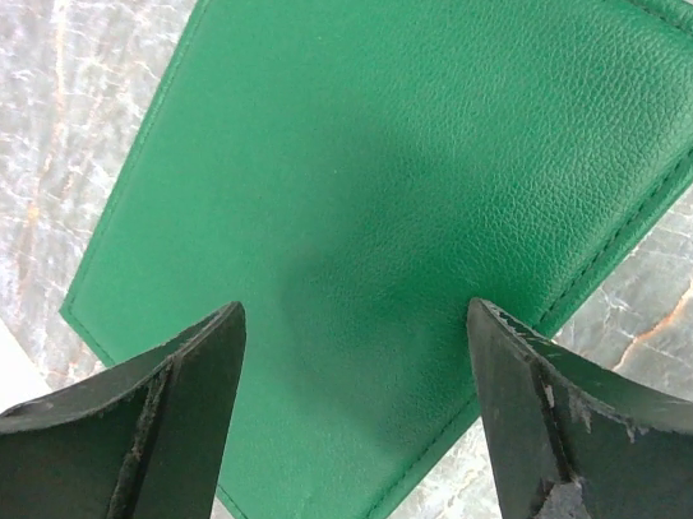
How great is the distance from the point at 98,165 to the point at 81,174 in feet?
0.065

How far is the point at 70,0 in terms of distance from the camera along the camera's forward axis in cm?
34.1

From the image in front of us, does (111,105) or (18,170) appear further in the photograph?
(18,170)

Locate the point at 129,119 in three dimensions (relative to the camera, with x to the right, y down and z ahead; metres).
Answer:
(-0.141, -0.092, 0.327)

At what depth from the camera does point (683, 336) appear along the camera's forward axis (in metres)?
0.197

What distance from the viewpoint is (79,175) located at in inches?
13.95

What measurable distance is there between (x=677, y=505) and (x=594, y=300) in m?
0.171

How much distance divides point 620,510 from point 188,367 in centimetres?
7.9

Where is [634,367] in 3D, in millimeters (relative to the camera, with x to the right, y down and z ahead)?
(122, 46, 207)

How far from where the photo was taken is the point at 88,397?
0.273 feet

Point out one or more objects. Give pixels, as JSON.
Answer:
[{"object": "shut green leather box", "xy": [432, 186]}]

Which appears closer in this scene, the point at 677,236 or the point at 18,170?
the point at 677,236

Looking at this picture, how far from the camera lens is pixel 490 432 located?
5.02 inches

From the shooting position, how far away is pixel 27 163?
14.97 inches

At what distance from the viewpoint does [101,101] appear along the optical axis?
0.337m

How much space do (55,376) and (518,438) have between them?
0.391m

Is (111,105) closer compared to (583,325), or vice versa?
(583,325)

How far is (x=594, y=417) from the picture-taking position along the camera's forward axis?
7.0 centimetres
